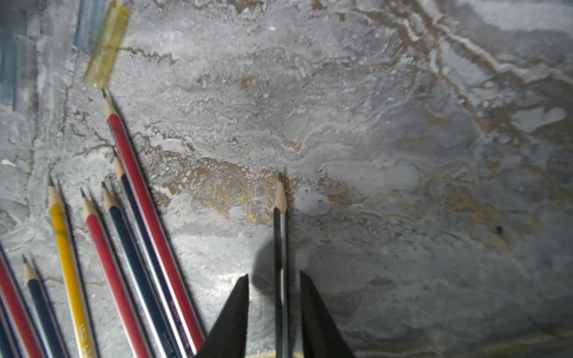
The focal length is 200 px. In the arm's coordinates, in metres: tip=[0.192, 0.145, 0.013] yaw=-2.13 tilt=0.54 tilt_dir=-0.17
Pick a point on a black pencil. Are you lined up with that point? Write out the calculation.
Black pencil: at (281, 248)
Spot straight below the gripper: (281, 282)
Offset right in the image ≈ 0.000 m
Offset up in the image ≈ 0.017 m
Image right, in the arm's axes = (cos(yaw), sin(yaw)) = (cos(-2.13), sin(-2.13)) = (-0.531, -0.848)
Image up, in the arm's axes = (-sin(yaw), cos(yaw)) = (0.848, -0.531)
Move = offset right × image right + offset up × image up = 0.000 × (-0.531, -0.848) + 0.017 × (0.848, -0.531) = (0.014, -0.009) m
Goal = tip + move = (0.192, 0.145) + (0.014, -0.009) = (0.206, 0.136) m
Distance to move = √(0.014² + (-0.009)²) = 0.017 m
Lined up (within 0.02 m)? 0.017 < 0.02, so yes
